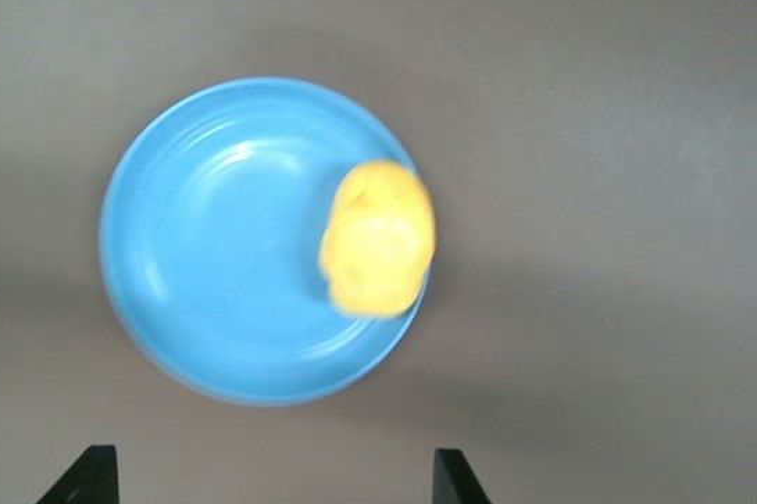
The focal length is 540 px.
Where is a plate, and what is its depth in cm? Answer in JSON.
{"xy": [221, 192], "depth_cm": 33.7}
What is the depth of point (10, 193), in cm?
34.3
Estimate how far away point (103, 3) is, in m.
0.320
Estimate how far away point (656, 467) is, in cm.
38.0
